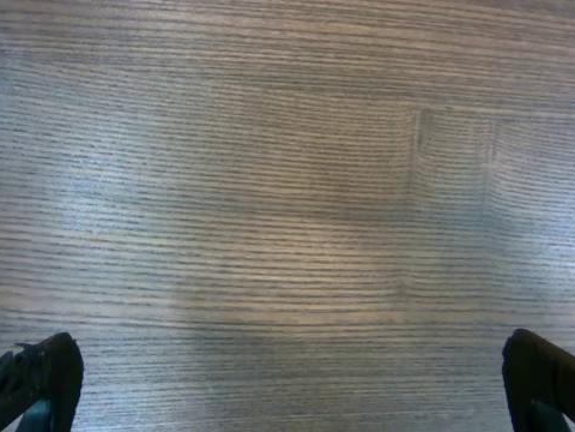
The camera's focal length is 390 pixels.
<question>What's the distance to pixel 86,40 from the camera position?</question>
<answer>0.150 meters</answer>
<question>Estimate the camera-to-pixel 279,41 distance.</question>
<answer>0.158 meters</answer>
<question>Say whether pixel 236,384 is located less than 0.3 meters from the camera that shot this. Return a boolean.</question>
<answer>true</answer>
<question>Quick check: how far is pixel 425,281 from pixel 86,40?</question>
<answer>0.169 meters</answer>
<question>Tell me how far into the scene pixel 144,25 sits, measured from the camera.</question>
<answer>0.152 meters</answer>
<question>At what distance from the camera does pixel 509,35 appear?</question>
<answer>0.169 meters</answer>
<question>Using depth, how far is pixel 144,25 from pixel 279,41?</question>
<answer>0.053 meters</answer>
